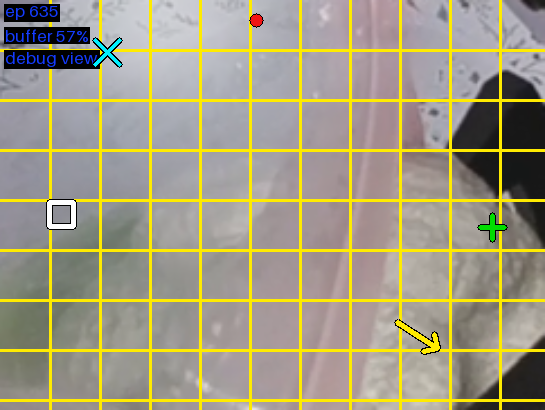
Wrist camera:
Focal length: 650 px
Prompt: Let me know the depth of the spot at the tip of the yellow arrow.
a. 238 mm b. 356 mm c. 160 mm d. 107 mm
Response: d

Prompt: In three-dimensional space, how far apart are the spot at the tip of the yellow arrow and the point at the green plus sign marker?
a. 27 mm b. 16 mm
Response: a

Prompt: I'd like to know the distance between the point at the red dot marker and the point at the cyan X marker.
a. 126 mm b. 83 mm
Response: a

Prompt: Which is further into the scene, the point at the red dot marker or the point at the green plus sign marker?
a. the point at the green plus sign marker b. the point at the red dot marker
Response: b

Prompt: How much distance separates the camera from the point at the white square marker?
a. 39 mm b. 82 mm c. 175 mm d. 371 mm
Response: d

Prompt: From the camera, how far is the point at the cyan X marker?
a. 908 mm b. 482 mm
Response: b

